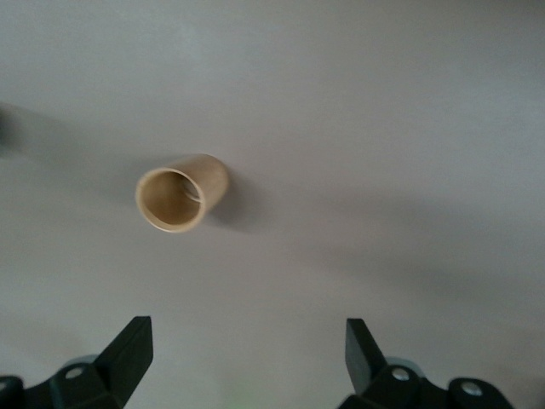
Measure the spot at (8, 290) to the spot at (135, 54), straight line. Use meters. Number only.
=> 0.499
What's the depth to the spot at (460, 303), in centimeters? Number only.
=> 52.4
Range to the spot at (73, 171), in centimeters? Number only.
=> 52.7
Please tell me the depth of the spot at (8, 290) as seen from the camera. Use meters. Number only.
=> 0.608
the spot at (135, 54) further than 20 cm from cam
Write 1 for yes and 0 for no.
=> 1
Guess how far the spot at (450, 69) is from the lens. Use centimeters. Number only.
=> 43.1
